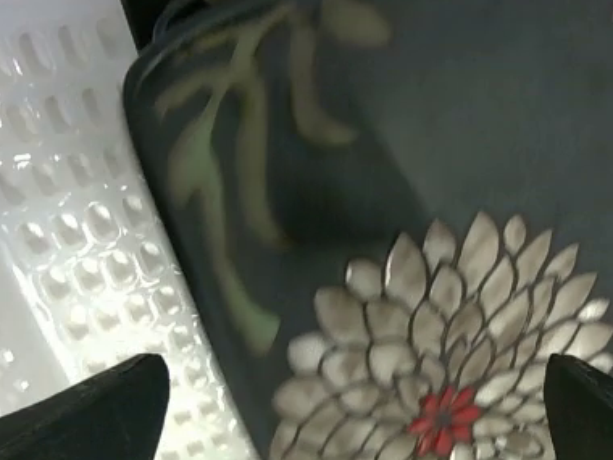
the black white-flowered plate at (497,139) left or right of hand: right
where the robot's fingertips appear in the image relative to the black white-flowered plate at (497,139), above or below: below
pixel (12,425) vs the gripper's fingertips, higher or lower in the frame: lower
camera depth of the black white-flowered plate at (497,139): 15.9cm
